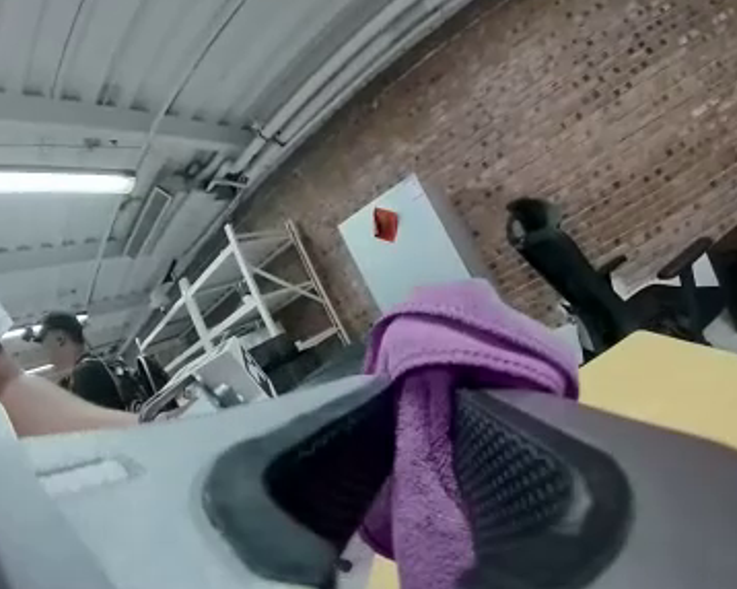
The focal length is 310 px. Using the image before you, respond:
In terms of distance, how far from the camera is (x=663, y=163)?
112.5 centimetres

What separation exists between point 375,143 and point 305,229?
3.016 feet

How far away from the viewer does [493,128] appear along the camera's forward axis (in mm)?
1583

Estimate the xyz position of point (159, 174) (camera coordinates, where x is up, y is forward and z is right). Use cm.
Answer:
(93.7, 234.7, -181.5)

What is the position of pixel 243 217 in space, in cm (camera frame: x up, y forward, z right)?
(70.1, 288.6, -120.7)

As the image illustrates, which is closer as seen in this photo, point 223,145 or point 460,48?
point 460,48

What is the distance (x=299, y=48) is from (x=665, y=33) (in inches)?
93.34

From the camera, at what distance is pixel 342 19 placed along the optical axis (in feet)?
5.32

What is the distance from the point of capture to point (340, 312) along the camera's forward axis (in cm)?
252.6

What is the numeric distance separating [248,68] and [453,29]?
4.695 feet

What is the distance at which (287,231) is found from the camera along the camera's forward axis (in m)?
2.50

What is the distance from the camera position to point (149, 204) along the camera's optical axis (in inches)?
93.20

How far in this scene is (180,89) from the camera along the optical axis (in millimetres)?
1665

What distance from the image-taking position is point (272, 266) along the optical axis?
2764 mm

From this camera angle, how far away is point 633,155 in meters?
1.21

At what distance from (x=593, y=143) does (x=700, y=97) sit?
71.9cm

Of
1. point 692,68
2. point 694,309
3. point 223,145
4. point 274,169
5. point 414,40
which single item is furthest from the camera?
point 274,169

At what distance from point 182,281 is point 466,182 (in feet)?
7.95

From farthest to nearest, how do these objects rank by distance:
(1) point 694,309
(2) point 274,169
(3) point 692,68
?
1. (2) point 274,169
2. (3) point 692,68
3. (1) point 694,309

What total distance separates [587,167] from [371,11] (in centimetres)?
179.4

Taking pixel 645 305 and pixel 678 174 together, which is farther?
pixel 678 174

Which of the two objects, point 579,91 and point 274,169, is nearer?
point 579,91

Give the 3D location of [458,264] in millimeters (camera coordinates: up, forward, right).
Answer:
(126, 1336, 394)
